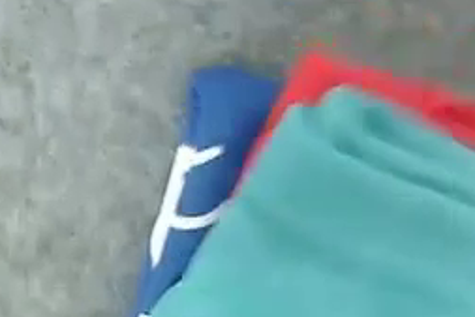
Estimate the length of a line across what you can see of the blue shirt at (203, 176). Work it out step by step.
Real size: about 5.3 cm
Edge pixels: (164, 293), (241, 63)
Size in pixels = sqrt((241 - 164)^2 + (293 - 63)^2) = 243 px
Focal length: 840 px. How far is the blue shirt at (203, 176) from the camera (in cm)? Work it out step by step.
Depth = focal length * real size / size in pixels = 840 * 5.3 / 243 = 18.3 cm
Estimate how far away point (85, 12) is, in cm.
18.1
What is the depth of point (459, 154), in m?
0.150
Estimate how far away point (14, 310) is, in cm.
19.1
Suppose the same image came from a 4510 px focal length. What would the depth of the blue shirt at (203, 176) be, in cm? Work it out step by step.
Depth = focal length * real size / size in pixels = 4510 * 5.3 / 243 = 98.4 cm
